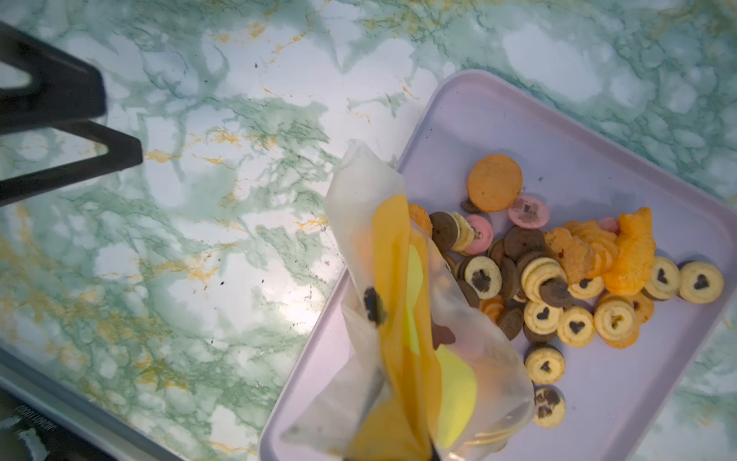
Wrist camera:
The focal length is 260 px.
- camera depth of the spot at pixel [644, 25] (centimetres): 21.0
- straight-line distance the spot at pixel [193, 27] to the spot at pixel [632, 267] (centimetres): 41.8
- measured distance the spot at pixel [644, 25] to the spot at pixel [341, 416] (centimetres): 33.4
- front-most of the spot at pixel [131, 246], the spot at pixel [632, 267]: spot at pixel [632, 267]
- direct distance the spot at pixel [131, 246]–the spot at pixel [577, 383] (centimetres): 42.4
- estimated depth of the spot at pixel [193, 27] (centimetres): 24.4
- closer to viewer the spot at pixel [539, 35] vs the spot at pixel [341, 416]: spot at pixel [341, 416]
